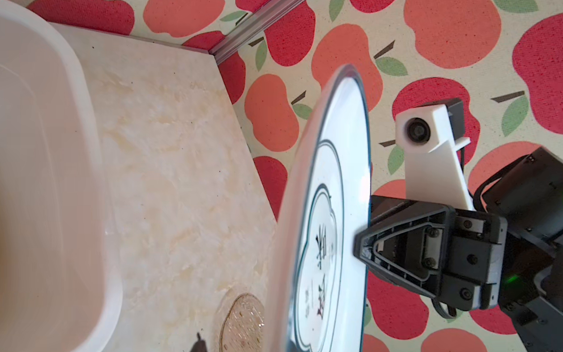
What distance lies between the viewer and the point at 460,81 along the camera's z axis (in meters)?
0.62

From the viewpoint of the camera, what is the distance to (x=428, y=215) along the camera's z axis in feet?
0.77

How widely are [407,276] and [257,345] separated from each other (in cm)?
41.4

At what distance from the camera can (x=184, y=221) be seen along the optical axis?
1.620 feet

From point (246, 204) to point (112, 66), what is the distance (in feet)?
1.20

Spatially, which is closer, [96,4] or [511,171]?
[511,171]

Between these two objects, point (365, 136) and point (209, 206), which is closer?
point (365, 136)

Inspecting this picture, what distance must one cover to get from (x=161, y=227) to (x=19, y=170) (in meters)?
0.23

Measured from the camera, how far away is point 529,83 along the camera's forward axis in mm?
588

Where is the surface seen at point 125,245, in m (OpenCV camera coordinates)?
(-0.216, 0.089, 0.389)

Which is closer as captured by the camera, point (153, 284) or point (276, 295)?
point (276, 295)

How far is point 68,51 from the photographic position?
0.21m

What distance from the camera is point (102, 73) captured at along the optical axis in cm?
43.7

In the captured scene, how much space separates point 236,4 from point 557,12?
0.56 metres

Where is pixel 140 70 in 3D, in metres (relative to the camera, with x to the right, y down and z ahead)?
(-0.254, -0.177, 0.511)

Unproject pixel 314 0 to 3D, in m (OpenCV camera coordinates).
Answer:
(0.067, -0.364, 0.688)

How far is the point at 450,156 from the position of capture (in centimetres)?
24.8

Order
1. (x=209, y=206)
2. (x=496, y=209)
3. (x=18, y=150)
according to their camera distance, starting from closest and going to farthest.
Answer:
(x=18, y=150) → (x=496, y=209) → (x=209, y=206)

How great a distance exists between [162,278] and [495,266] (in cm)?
38.6

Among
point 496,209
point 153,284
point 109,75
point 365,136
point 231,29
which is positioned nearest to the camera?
point 365,136

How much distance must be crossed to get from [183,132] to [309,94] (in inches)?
12.75

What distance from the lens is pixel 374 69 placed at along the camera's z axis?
2.204ft

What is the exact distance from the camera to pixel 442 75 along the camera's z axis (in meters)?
0.63
